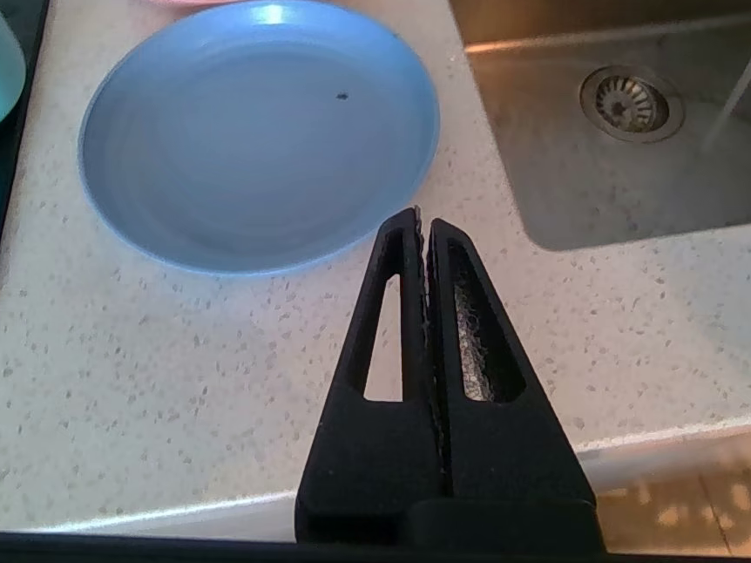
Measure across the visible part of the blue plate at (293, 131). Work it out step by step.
Physical span ≈ 19.9 cm
Endpoints: (81, 167), (437, 107)
Apparent span = √((437 − 81)² + (167 − 107)²) = 361 px
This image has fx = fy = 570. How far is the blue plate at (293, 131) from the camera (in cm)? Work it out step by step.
Distance = focal length × physical span / apparent span = 570 × 19.9 / 361 = 31.4 cm
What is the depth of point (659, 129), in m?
0.630
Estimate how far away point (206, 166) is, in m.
0.332
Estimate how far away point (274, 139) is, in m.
0.341
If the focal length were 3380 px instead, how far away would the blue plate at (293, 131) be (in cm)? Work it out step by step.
Distance = focal length × physical span / apparent span = 3380 × 19.9 / 361 = 186.3 cm
